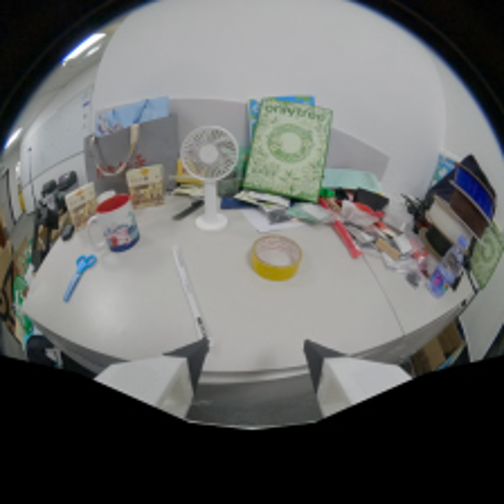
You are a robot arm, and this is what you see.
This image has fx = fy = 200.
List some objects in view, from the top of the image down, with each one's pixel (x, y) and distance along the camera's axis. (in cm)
white handheld fan: [208, 154]; 31.3 cm
gray paper bag: [109, 158]; 38.7 cm
small beige box: [145, 185]; 43.4 cm
white and red mug: [115, 214]; 28.7 cm
yellow tape roll: [275, 257]; 36.0 cm

